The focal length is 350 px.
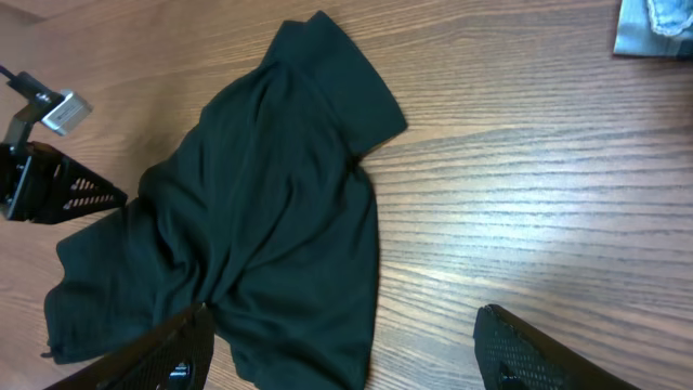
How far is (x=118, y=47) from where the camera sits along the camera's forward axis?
1.900ft

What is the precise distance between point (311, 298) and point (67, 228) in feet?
1.595

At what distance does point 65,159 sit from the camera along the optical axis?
0.338m

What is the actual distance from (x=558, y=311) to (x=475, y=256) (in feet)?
0.214

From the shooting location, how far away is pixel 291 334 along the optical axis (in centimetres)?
33.0

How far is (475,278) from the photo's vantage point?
272mm

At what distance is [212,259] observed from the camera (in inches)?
15.05

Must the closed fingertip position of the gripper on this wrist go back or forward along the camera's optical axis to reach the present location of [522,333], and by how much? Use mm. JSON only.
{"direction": "back", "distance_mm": 22}

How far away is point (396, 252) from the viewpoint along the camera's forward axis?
0.305m

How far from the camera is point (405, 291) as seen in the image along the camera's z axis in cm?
29.7

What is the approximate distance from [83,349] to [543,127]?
60.5 cm

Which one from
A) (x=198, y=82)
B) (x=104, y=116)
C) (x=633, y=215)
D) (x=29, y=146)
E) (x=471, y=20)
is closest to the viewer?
(x=633, y=215)

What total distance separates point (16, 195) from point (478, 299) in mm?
403

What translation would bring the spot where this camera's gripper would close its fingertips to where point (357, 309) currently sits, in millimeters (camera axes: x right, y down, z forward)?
(13, 66, 212)

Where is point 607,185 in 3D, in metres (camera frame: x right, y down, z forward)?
(0.183, -0.005, 0.241)

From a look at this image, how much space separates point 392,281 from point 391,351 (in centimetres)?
5.8

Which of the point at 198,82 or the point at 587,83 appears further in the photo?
the point at 198,82

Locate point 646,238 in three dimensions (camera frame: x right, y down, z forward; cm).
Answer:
(19.8, 3.0, 22.7)

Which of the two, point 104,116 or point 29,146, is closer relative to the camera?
point 29,146

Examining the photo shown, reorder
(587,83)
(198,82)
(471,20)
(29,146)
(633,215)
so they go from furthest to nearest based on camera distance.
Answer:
(198,82)
(29,146)
(471,20)
(587,83)
(633,215)

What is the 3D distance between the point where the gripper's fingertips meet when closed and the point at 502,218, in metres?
0.214

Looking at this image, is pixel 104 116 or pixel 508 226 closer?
pixel 508 226

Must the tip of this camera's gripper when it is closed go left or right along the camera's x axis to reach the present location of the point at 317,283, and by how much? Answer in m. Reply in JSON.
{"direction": "left", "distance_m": 0.024}

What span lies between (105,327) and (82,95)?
1.338 feet

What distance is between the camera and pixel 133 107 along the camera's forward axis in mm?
531

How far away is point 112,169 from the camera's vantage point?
0.533m

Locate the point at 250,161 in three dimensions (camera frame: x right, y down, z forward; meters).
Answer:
(-0.100, -0.034, 0.379)
